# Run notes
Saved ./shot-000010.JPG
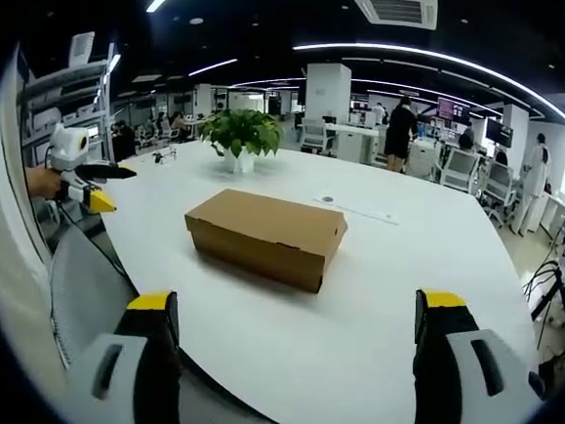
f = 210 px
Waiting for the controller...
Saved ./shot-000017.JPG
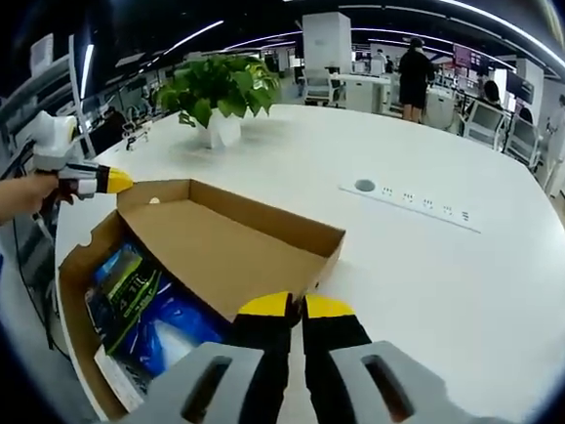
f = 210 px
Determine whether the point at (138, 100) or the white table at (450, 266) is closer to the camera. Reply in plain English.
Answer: When the point at (138, 100) and the white table at (450, 266) are compared by distance to the camera, the closer is the white table at (450, 266).
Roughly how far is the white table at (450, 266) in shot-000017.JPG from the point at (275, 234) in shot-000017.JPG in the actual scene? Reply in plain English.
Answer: In the real scene, the white table at (450, 266) in shot-000017.JPG and the point at (275, 234) in shot-000017.JPG are separated by 0.8 feet, point to point.
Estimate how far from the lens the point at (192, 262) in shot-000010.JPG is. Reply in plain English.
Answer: In camera coordinates, the point at (192, 262) in shot-000010.JPG has a depth of 1.3 feet.
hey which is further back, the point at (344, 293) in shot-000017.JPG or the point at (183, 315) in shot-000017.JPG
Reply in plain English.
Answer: Between the point at (344, 293) in shot-000017.JPG and the point at (183, 315) in shot-000017.JPG, the more distant from the lens is the point at (344, 293) in shot-000017.JPG.
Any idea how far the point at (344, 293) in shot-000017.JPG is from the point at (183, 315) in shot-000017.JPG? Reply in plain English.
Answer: Between the point at (344, 293) in shot-000017.JPG and the point at (183, 315) in shot-000017.JPG, the distance is 0.6 feet.
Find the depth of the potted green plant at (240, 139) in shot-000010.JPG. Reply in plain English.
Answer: Relative to the camera, the potted green plant at (240, 139) in shot-000010.JPG sits at a depth of 2.6 feet.
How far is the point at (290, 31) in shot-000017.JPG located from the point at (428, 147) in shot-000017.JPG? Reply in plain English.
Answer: Between the point at (290, 31) in shot-000017.JPG and the point at (428, 147) in shot-000017.JPG, the distance is 19.9 feet.
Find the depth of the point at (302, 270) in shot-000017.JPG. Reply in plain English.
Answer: From the lens, the point at (302, 270) in shot-000017.JPG is about 0.7 feet away.
